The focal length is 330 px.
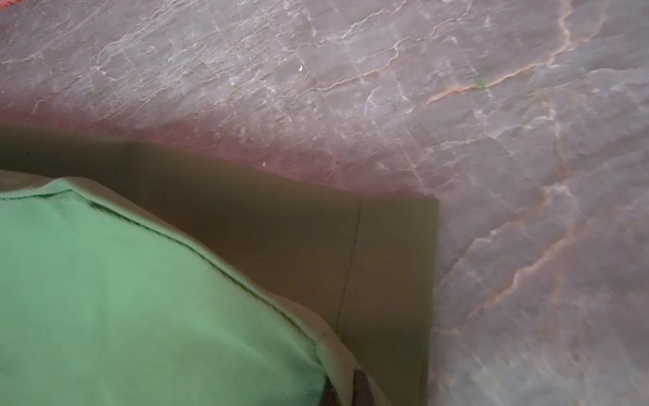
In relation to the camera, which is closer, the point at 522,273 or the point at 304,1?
the point at 522,273

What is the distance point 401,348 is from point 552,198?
0.10 meters

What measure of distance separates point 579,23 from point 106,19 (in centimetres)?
32.4

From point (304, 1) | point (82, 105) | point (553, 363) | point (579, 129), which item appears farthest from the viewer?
point (82, 105)

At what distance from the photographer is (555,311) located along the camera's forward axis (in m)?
0.14

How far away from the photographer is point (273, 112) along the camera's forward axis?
0.20 metres

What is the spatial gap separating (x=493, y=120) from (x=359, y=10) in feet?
0.35

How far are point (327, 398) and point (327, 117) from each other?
0.15 metres

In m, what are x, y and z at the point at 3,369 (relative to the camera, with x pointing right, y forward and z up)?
(-0.148, 0.157, -0.072)

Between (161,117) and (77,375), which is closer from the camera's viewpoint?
(77,375)

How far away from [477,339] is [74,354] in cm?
18.1

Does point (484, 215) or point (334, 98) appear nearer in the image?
point (484, 215)

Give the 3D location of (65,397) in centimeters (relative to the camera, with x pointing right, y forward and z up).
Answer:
(-11.5, 14.9, -8.1)

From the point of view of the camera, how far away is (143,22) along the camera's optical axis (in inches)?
9.99

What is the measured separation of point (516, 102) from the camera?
6.71 inches

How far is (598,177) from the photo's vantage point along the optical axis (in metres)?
0.15

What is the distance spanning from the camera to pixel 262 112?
8.12 inches

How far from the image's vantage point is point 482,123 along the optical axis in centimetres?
17.2

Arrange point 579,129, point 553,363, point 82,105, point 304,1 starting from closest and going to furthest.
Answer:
point 553,363 → point 579,129 → point 304,1 → point 82,105

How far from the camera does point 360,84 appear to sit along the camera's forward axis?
19.6 cm

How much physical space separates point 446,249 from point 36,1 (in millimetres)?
377

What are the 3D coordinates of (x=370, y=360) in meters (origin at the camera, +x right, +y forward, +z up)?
(0.022, 0.149, -0.068)

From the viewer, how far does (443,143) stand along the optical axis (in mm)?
174
